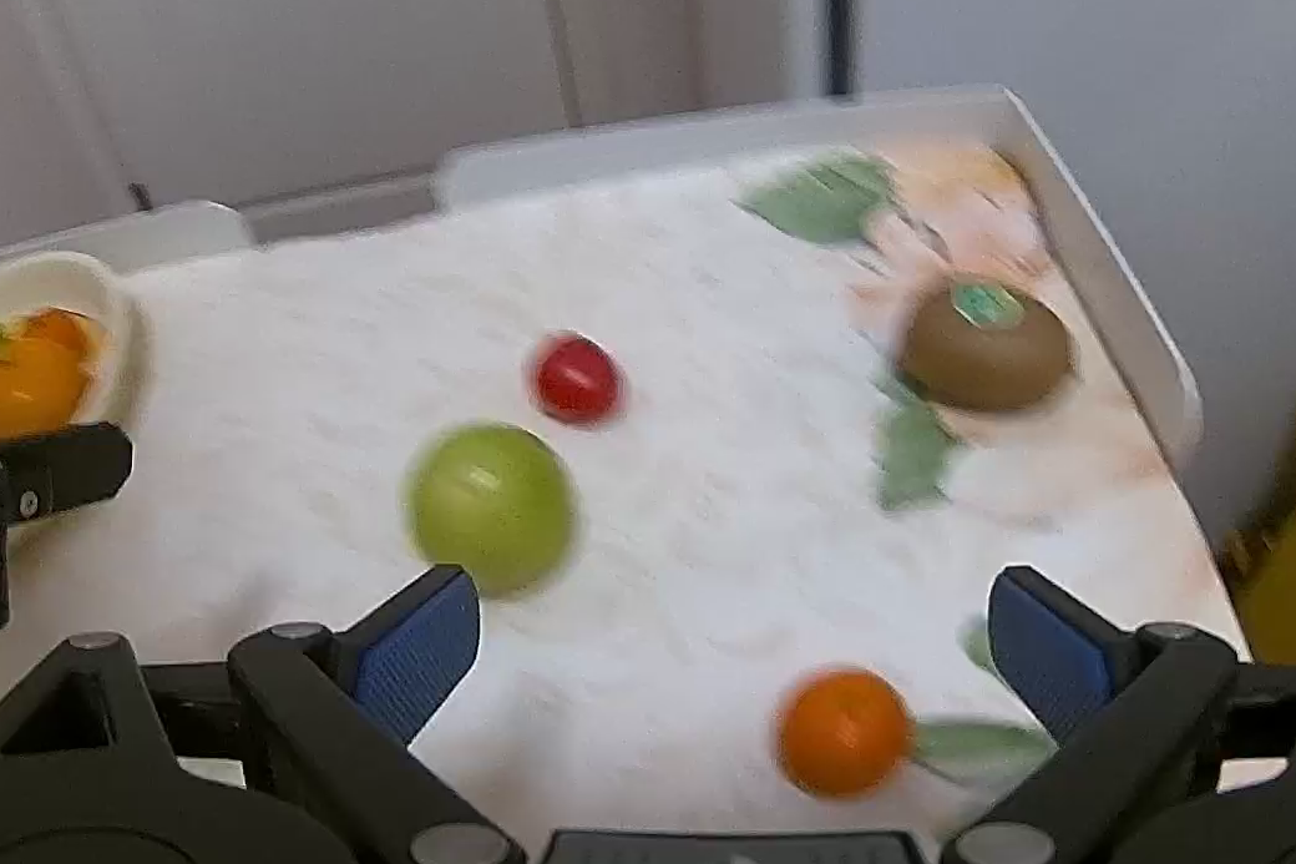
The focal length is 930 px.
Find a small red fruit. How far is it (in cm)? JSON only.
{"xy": [575, 377], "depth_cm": 32.9}
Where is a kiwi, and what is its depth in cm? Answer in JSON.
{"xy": [982, 349], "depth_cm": 31.3}
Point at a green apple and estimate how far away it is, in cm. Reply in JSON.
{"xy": [491, 506], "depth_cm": 26.5}
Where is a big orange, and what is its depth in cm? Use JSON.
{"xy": [844, 726], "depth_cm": 22.9}
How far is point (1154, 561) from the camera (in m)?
0.278
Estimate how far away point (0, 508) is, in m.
0.137
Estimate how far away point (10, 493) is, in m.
0.144
